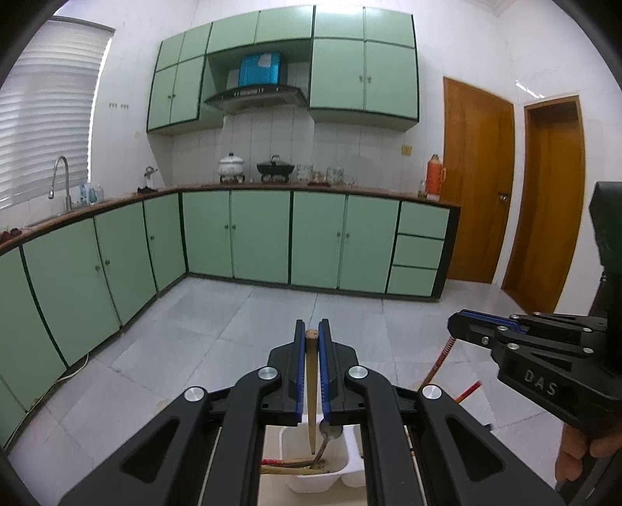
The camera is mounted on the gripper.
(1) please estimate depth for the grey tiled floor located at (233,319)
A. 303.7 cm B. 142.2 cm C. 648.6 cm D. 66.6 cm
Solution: B
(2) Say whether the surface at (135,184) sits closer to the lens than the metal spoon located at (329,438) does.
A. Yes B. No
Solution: B
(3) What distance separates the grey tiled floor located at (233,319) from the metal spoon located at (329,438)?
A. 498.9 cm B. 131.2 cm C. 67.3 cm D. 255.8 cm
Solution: B
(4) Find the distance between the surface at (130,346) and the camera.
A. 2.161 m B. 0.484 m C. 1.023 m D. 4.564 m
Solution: C
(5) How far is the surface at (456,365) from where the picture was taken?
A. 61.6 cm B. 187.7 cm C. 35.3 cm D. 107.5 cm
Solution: D
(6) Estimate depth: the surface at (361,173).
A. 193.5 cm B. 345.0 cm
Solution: A
